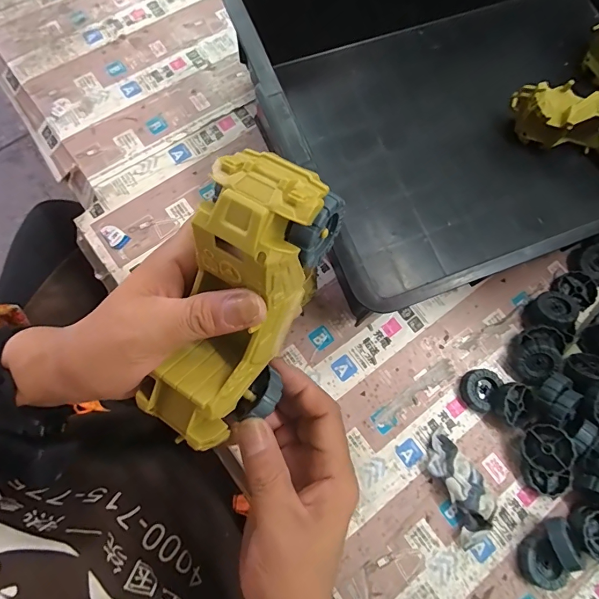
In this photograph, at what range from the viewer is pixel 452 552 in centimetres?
34.4

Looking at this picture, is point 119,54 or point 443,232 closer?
point 443,232

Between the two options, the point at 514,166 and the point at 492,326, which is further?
the point at 514,166

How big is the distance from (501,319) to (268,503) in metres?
0.302

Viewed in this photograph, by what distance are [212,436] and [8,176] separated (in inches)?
54.44

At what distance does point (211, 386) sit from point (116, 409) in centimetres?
23.4

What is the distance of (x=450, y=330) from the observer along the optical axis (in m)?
0.399

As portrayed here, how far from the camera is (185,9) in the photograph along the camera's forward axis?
1.634ft

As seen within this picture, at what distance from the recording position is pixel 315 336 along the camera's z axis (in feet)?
1.273

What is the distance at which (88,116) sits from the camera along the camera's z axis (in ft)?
1.458

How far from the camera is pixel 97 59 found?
1.540 feet

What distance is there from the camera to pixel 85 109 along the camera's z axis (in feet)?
1.465

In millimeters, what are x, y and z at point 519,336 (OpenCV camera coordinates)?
(216, 36, 393)

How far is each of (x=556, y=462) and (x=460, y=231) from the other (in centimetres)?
23.2

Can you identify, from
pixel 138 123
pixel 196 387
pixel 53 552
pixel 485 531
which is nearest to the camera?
pixel 196 387

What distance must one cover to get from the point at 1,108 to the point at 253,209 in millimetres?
1545

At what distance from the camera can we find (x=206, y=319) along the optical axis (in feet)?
0.649

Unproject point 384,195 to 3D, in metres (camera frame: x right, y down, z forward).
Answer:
(0.091, -0.112, 0.430)

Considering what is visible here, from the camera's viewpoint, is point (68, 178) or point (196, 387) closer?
point (196, 387)

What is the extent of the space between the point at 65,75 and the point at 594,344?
63.5 centimetres

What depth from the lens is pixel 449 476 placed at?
0.346m

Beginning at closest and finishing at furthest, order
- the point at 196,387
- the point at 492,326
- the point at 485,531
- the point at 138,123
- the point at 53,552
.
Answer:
1. the point at 196,387
2. the point at 53,552
3. the point at 485,531
4. the point at 492,326
5. the point at 138,123

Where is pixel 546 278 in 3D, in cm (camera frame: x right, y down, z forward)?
(25.8, -2.2, 41.8)
